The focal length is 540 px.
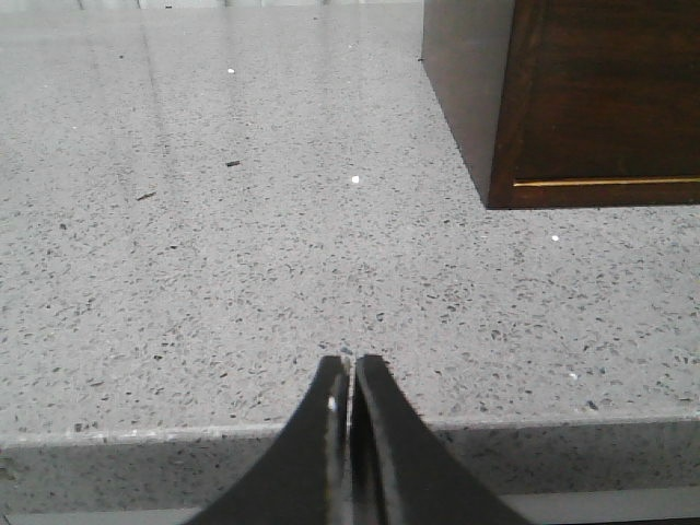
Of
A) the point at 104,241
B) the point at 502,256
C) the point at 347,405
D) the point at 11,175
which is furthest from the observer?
the point at 11,175

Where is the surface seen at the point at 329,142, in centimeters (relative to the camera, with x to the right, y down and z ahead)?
(-1.3, -6.2, 34.1)

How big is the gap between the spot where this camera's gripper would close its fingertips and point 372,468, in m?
0.038

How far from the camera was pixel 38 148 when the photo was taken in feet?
1.138

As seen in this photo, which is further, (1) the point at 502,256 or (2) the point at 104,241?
(2) the point at 104,241

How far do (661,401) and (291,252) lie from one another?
15.1 cm

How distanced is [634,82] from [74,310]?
249mm

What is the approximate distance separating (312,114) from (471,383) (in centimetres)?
25.4

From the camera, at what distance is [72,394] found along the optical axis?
0.182m

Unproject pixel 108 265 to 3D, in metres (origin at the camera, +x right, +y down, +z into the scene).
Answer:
(-0.107, 0.011, 0.240)

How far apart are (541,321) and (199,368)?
4.95 inches

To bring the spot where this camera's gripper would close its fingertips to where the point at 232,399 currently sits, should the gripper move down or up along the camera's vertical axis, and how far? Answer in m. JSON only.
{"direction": "down", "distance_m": 0.019}

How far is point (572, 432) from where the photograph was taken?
0.170m

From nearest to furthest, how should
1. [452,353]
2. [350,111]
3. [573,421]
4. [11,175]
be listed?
[573,421]
[452,353]
[11,175]
[350,111]

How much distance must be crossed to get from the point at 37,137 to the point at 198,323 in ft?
0.773

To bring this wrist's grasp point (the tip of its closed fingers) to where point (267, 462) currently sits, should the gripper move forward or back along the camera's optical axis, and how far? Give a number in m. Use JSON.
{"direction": "back", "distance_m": 0.043}

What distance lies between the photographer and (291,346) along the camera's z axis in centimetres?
19.6

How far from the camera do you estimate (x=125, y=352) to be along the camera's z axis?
0.645 feet

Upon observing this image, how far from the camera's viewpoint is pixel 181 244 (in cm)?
25.2

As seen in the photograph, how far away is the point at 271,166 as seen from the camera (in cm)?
31.4

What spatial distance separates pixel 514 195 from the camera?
26.1cm

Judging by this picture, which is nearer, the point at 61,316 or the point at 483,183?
the point at 61,316

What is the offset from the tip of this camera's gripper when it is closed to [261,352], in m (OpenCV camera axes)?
(-0.031, 0.007, 0.078)

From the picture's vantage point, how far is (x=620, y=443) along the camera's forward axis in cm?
17.3

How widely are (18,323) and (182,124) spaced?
0.197 m

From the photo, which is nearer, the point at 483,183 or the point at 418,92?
the point at 483,183

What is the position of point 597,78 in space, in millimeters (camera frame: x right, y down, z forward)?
(104, -68, 229)
